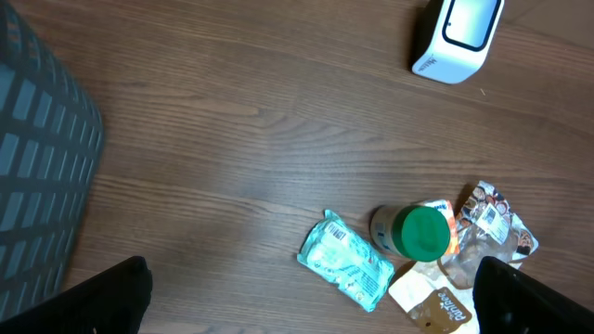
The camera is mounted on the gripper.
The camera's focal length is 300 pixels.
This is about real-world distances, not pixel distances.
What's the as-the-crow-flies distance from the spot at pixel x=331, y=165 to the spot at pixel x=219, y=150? My estimate is 15.5 centimetres.
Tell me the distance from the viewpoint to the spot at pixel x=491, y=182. It's about 48.1 centimetres away.
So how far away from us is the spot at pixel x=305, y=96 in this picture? The camera is 43.0 centimetres from the spot at pixel x=305, y=96.
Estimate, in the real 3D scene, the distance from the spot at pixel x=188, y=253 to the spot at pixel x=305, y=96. 26.2 centimetres or so.
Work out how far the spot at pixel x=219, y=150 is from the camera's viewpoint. Roughly 39.7 centimetres from the viewpoint.
